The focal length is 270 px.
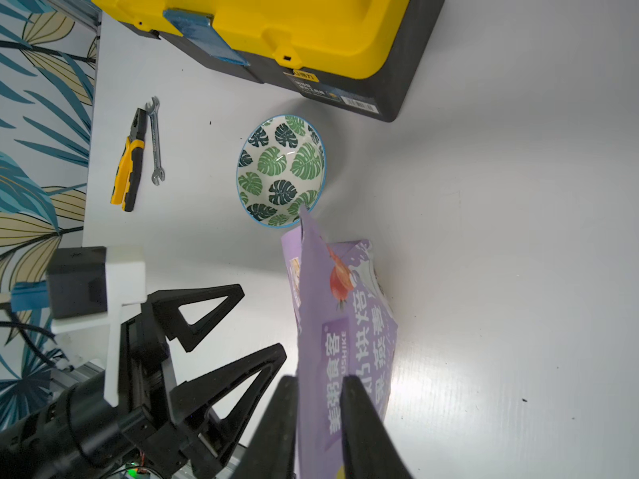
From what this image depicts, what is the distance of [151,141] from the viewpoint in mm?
487

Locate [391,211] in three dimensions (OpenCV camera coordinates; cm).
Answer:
(8.3, -3.1, 31.0)

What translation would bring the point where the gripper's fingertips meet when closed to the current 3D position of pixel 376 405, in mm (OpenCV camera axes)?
(36, 51, 79)

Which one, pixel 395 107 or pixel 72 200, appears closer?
pixel 395 107

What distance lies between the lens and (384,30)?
0.169m

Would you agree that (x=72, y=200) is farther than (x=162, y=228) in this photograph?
Yes

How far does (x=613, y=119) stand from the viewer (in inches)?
9.24

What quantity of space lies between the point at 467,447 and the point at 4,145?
0.877 metres

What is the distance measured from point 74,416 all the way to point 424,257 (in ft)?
1.026

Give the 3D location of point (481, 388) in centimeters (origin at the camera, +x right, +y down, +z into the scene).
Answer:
(16.3, 14.0, 27.3)

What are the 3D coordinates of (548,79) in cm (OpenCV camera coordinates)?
(21.7, -14.1, 25.3)

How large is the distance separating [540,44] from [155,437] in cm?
43.4

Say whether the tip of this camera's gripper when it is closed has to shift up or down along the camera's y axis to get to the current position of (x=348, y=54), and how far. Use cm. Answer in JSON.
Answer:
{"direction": "up", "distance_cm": 16.1}

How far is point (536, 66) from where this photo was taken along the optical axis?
0.257 metres

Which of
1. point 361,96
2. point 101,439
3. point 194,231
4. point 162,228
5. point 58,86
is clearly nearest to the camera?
point 101,439

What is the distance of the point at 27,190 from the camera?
546 mm

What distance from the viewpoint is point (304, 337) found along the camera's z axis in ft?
0.296

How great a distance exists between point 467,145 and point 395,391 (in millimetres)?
263

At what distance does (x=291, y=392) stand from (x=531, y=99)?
324 mm

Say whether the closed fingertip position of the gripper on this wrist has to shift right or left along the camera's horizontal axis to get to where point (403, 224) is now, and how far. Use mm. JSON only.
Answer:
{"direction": "right", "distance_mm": 95}

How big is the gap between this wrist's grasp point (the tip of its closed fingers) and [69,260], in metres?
0.158

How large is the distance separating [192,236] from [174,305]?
0.699 ft

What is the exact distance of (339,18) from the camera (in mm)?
164

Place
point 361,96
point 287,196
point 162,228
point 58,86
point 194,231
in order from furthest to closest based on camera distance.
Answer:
point 58,86, point 162,228, point 194,231, point 287,196, point 361,96

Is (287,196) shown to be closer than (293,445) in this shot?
No

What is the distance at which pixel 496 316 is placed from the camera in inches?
10.55

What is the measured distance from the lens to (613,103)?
23.5 cm
